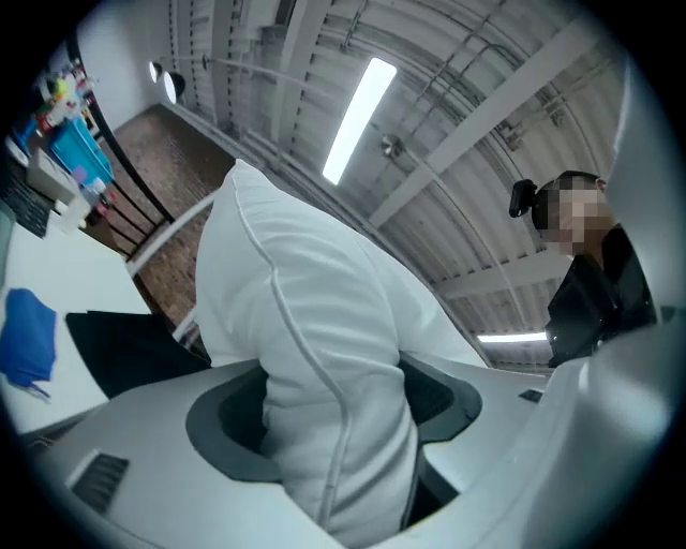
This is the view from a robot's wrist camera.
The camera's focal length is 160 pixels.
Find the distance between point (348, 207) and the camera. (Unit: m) 2.07
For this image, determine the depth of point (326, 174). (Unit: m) 1.56
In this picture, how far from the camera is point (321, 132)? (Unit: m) 1.79
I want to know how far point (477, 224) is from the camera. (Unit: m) 1.52
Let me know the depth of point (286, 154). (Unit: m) 1.91
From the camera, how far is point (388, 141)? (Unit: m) 1.04
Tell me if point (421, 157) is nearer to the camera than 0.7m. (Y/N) N
